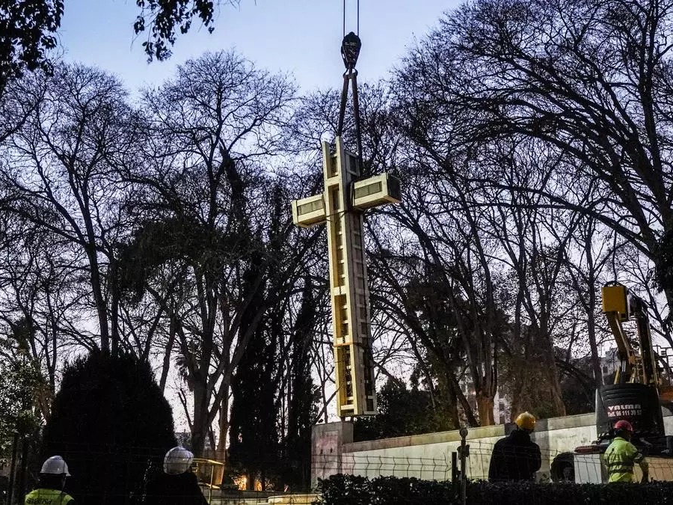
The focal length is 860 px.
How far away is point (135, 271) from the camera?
943 inches

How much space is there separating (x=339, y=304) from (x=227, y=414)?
21996mm

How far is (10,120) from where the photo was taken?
1012 inches

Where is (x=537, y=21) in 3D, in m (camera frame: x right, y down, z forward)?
(5.27, -6.07, 22.34)

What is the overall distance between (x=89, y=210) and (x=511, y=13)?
1390cm

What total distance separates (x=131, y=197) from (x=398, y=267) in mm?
9137

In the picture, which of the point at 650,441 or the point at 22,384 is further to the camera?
the point at 22,384

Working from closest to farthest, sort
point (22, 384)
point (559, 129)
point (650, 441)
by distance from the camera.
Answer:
1. point (650, 441)
2. point (22, 384)
3. point (559, 129)

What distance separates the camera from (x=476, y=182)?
26.2 metres

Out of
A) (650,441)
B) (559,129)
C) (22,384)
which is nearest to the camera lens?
(650,441)

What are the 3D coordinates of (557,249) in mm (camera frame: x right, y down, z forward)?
(7328, -99, 28200)

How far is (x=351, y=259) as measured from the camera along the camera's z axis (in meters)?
10.9

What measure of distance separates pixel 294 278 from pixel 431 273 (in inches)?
182

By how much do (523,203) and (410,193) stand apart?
352 cm

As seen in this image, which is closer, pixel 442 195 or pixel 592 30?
pixel 592 30

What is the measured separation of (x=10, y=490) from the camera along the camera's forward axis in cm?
739

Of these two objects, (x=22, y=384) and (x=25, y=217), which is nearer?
(x=22, y=384)

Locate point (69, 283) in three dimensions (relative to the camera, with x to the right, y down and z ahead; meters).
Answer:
(-8.76, 1.03, 28.33)

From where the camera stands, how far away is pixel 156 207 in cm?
2560

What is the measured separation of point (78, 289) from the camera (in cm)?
2907

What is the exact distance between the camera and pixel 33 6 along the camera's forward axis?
39.4 ft

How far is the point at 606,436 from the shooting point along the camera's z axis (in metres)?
12.7

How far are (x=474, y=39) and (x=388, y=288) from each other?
9.66 metres
